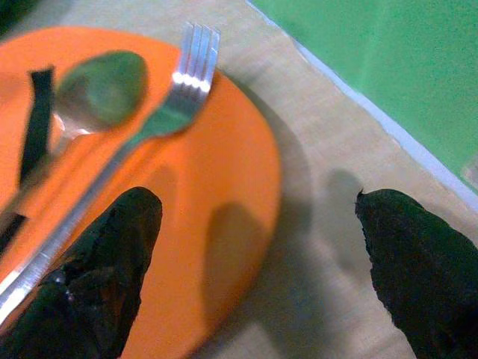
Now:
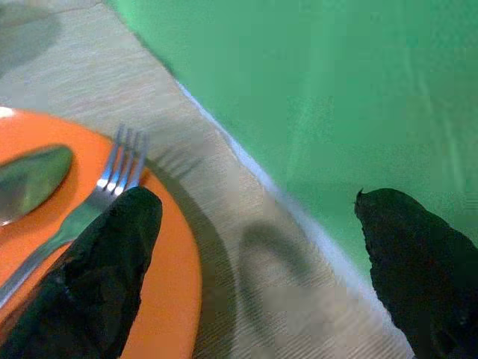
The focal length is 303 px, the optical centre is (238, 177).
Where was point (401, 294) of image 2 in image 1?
on the gripper
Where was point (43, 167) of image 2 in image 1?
[121, 74]
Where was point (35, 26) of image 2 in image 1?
out of view
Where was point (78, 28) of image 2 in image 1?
out of view
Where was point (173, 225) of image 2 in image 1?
[248, 119]
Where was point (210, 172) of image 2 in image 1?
[279, 75]
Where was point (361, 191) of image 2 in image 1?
on the gripper
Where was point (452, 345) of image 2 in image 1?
on the gripper
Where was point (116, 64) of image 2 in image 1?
out of view
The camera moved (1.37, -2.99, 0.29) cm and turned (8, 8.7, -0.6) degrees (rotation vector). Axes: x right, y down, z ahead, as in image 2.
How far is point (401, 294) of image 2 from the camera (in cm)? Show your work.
Same point in image 1: it moves with the camera, so can't triangulate
Depth by eye ≈ 7.6 cm
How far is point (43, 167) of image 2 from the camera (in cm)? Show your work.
Same point in image 1: (121, 74)
Lens distortion: small
With the camera's turn undone = (121, 74) rotated by (-8, -8.7, 0.6) degrees = (71, 112)
Parallax in y = 112 − 167 = -55 px
Pixels from centre = 112 − 177 = -65 px
Depth = (focal length × move down − pixels from centre × move ahead) / parallax = (303 × (-2.99) − (-65) × 0.29) / (-55) = (-905.97 − (-18.85)) / (-55) = -887.12 / (-55) = 16.1 cm
